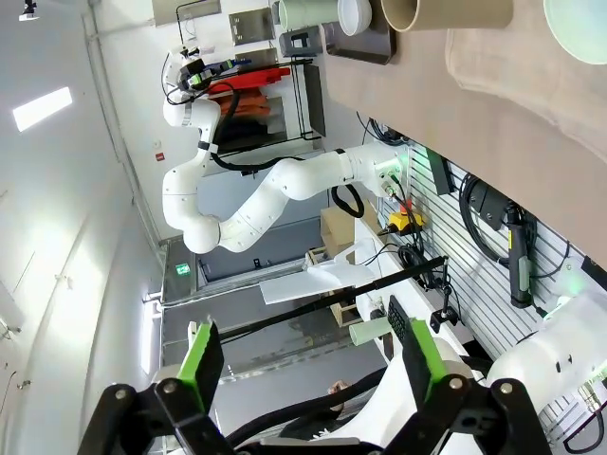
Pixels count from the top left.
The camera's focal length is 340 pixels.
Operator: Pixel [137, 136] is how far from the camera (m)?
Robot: The estimated depth of pixel [137, 136] from the camera is 3.697 m.
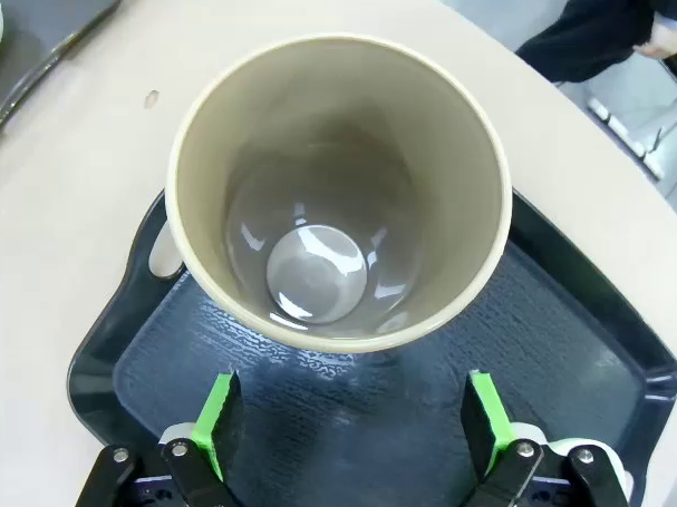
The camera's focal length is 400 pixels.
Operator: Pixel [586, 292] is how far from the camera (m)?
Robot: The estimated depth of pixel [586, 292] from the camera is 0.261 m.
